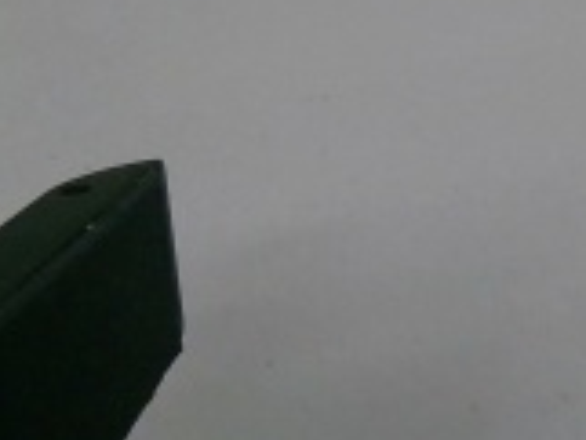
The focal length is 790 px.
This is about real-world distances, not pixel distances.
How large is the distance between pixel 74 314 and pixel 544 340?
9.9 centimetres

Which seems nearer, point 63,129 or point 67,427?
point 67,427

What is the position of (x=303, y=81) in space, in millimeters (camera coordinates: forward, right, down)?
(186, 3, -32)

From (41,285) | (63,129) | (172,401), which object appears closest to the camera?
(41,285)

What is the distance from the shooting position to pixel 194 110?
0.18 metres

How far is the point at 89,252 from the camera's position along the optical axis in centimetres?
8.3

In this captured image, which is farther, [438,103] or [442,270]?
[438,103]

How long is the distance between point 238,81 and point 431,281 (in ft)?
0.21

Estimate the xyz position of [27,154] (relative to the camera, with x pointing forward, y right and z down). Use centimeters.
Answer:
(17.5, -5.2, -1.4)

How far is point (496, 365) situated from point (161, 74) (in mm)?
98

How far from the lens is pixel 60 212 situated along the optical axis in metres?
0.09

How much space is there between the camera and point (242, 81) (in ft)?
0.61

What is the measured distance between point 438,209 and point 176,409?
65 mm

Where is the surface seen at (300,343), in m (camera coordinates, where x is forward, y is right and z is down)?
(0.151, 0.002, 0.023)

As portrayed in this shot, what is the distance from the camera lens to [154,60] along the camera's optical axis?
0.622 ft

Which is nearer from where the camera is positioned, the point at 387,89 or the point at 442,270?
the point at 442,270

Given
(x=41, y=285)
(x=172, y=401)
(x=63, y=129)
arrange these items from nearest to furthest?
(x=41, y=285)
(x=172, y=401)
(x=63, y=129)

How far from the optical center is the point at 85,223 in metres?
0.09

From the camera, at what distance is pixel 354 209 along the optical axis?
167 mm

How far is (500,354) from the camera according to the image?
5.86 inches

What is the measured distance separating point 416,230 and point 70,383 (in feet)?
0.32

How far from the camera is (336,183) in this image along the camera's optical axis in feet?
0.56

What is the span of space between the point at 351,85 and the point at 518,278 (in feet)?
0.20
